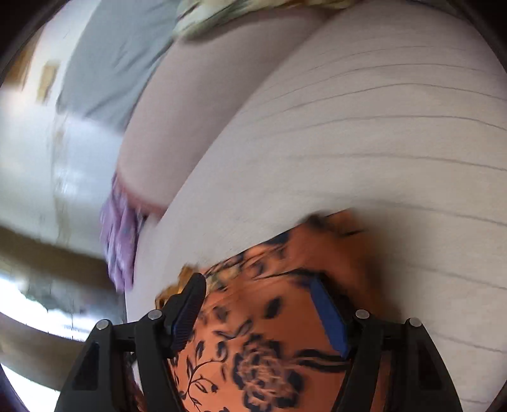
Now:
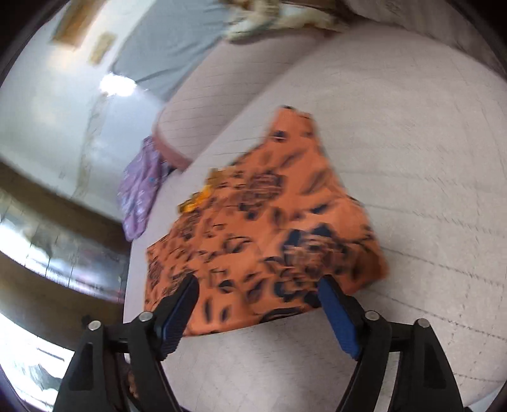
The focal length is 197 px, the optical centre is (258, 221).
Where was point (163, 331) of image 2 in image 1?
on the gripper
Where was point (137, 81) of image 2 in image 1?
[87, 113]
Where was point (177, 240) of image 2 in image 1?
hidden
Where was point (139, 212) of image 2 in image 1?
[123, 267]
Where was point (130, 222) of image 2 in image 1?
[117, 274]
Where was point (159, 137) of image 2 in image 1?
[124, 180]
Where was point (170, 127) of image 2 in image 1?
[132, 168]
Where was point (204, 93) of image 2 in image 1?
[163, 121]
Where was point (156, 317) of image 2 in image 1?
on the gripper
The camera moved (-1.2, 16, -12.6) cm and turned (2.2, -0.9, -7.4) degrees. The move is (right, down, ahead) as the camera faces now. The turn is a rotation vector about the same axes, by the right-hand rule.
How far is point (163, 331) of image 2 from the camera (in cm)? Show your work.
In image 1: it moves with the camera, so can't triangulate
Depth by eye ≈ 6.5 cm
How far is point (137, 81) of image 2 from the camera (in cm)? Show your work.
In image 1: (87, 113)
Lens distortion: too large to triangulate
Depth by eye ≈ 51.6 cm
